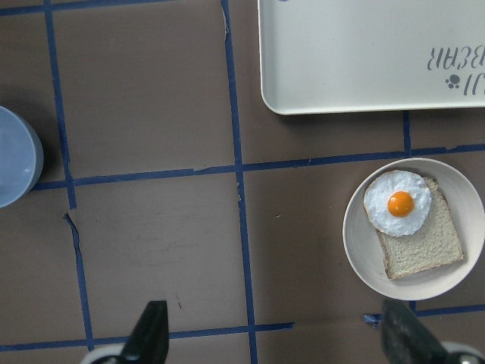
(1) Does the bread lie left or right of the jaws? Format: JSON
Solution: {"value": "right"}
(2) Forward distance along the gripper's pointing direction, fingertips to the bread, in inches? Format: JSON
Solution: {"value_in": 12.8}
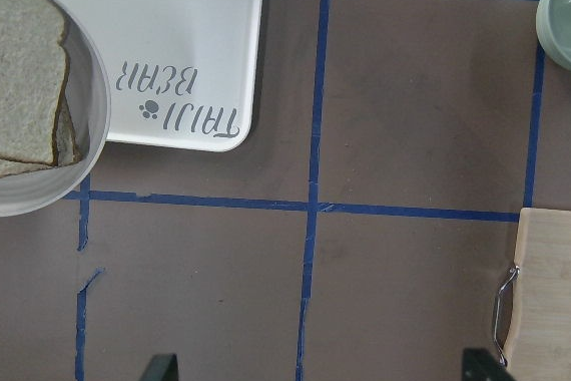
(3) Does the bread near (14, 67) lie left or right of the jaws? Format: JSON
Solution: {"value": "left"}
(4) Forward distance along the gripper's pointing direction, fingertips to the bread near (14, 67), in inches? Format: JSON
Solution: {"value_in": 7.5}
